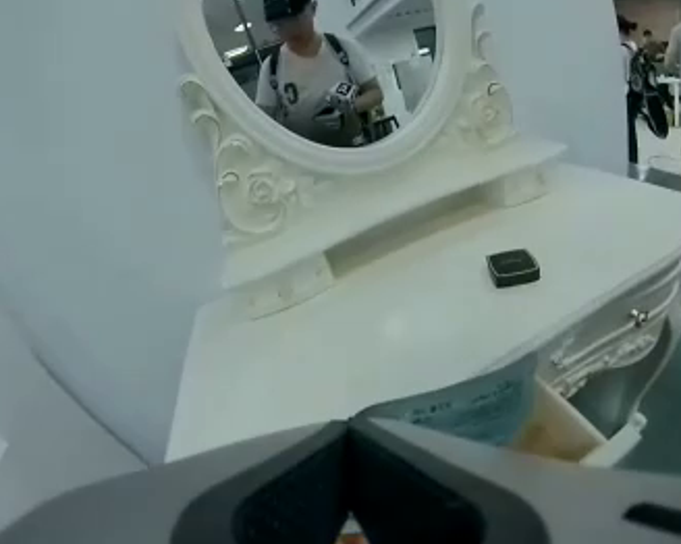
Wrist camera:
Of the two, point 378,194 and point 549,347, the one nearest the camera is point 549,347.
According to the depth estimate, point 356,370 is 383 millimeters from the camera.
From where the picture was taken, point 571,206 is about 523 millimeters away.
